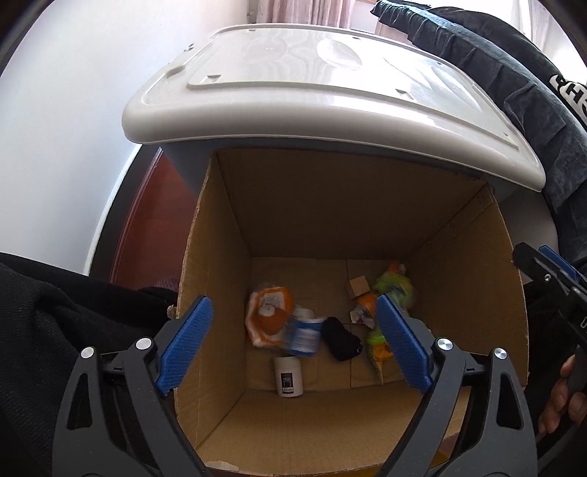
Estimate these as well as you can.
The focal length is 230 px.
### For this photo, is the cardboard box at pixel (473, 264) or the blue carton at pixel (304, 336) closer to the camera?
the cardboard box

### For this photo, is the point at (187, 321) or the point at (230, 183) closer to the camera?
the point at (187, 321)

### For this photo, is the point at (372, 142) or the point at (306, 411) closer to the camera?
the point at (372, 142)

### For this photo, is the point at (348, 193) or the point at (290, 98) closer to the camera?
the point at (290, 98)

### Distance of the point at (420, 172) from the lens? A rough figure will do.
22 cm

